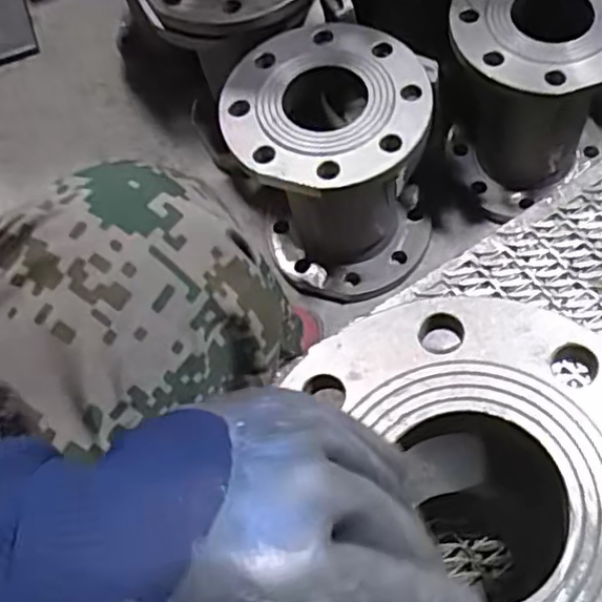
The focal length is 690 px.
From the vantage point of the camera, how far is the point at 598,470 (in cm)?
26.4

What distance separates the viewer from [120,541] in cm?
19.5

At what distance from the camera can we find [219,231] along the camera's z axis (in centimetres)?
33.3

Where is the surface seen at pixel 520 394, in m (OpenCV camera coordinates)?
(0.096, 0.041, 0.288)

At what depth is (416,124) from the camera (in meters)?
0.626

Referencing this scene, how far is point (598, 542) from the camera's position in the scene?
0.830 ft

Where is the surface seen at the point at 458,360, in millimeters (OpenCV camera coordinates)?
(72, 27, 302)

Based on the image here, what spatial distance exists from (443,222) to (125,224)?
56.4 cm

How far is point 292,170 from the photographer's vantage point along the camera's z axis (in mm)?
622

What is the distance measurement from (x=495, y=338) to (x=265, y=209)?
1.920 feet

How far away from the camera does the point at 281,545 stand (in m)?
0.188

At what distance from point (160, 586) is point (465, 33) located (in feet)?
2.018

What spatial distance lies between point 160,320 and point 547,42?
0.494m

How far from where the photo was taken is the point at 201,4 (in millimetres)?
696

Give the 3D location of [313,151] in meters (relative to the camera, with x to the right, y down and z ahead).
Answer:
(0.015, -0.134, 0.634)

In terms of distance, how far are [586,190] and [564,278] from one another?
8.8 centimetres

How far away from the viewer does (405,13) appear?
77.5 centimetres

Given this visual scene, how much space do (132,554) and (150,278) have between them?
14.5 cm
